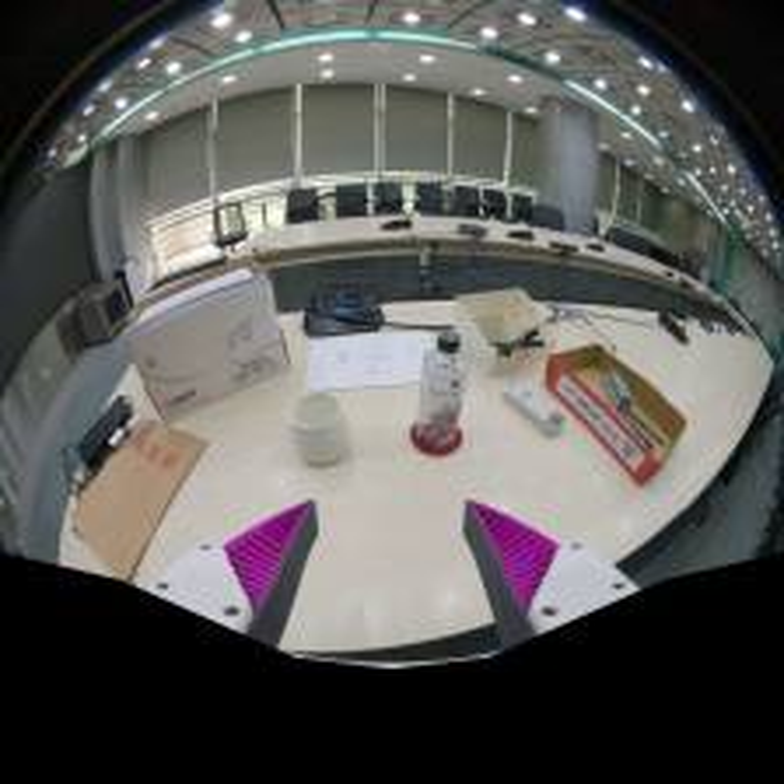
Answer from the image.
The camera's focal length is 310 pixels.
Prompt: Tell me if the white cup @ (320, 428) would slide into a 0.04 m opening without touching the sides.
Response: No

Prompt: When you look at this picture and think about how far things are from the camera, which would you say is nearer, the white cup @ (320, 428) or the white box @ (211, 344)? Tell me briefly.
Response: The white cup is closer.

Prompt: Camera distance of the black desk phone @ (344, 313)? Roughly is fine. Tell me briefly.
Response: The depth is 0.77 m.

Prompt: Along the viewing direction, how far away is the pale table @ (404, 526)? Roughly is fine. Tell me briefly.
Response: I'd estimate 0.39 m.

